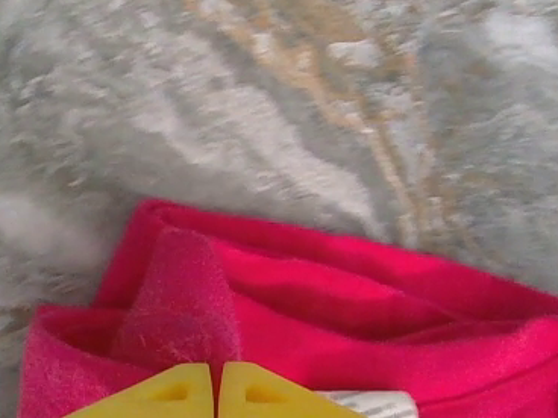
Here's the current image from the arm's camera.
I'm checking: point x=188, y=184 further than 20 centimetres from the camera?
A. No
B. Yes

A.

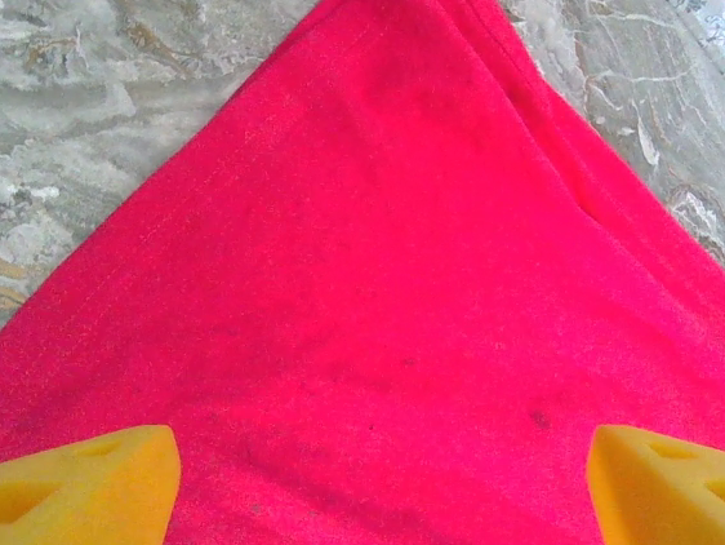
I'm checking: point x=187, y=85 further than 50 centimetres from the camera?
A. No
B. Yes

A.

